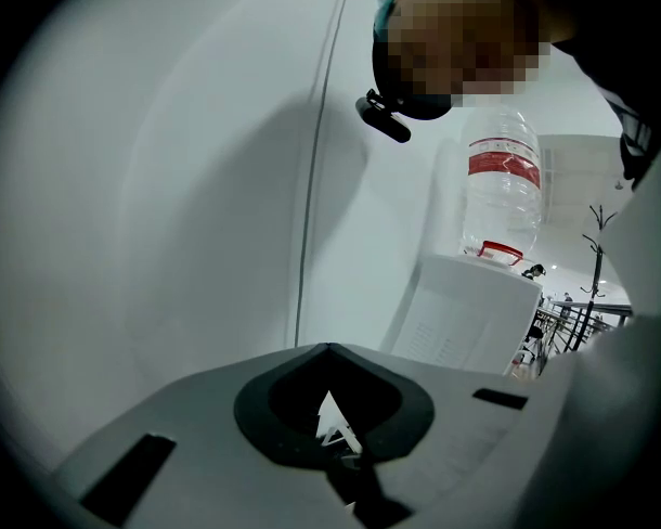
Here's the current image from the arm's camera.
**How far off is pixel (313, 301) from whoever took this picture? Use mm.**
around 284 millimeters

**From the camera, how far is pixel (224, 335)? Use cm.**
around 22.5 centimeters

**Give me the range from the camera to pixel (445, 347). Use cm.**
around 30.0 centimeters

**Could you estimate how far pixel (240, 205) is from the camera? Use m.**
around 0.196 meters

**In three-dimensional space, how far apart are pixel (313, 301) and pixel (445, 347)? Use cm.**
around 31.3 centimeters

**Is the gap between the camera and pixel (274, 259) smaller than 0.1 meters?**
no

